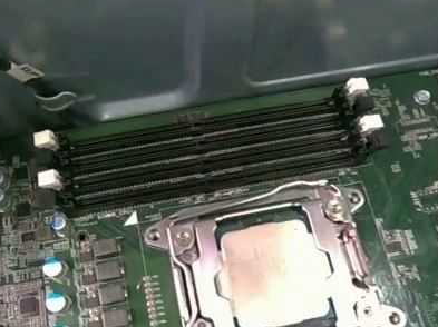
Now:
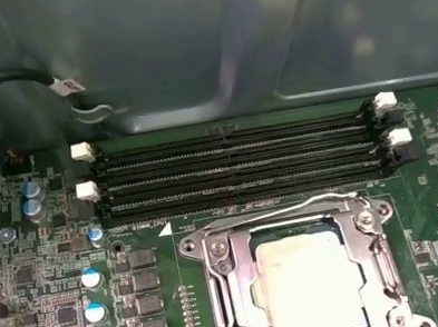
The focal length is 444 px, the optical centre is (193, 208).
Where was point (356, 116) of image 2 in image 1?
[328, 102]
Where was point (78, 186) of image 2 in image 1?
[40, 174]
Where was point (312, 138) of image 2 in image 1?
[283, 125]
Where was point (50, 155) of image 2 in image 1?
[17, 143]
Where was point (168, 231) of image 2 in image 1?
[134, 220]
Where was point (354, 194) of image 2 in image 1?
[325, 181]
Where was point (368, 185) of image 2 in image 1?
[340, 172]
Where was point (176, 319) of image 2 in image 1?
[140, 309]
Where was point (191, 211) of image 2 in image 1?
[157, 200]
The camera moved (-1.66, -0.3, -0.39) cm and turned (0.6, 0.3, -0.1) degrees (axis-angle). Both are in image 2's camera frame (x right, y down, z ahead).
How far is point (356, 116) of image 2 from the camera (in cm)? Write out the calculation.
Same point in image 1: (328, 102)
Lens distortion: small
With the camera's turn undone = (328, 102) rotated by (-0.6, -0.3, 0.1) degrees = (325, 107)
Parallax in x = 325 - 356 = -31 px
Pixels from centre = 325 - 193 = 132 px
Depth = (focal length * move right - pixels from centre * move ahead) / parallax = (444 * (-1.66) - 132 * (-0.39)) / (-31) = (-737.04 - (-51.48)) / (-31) = -685.56 / (-31) = 22.1 cm
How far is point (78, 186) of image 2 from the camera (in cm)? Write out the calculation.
Same point in image 1: (40, 174)
Lens distortion: small
With the camera's turn undone = (40, 174) rotated by (-0.6, -0.3, 0.1) degrees = (38, 178)
Parallax in x = 38 - 78 = -40 px
Pixels from centre = 38 - 193 = -155 px
Depth = (focal length * move right - pixels from centre * move ahead) / parallax = (444 * (-1.66) - (-155) * (-0.39)) / (-40) = (-737.04 - 60.45) / (-40) = -797.49 / (-40) = 19.9 cm
